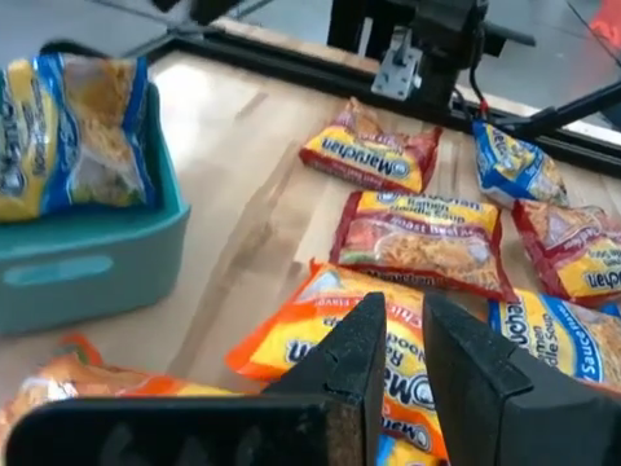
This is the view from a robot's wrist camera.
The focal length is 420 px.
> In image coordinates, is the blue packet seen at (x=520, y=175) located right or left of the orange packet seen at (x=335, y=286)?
right
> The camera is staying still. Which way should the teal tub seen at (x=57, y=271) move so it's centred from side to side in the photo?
right
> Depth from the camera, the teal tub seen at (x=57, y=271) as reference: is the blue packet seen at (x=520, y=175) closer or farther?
farther
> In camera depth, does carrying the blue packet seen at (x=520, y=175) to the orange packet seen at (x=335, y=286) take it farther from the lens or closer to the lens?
closer
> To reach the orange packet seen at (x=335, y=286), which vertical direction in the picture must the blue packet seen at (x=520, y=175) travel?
down
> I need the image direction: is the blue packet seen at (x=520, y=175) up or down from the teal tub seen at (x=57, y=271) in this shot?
up
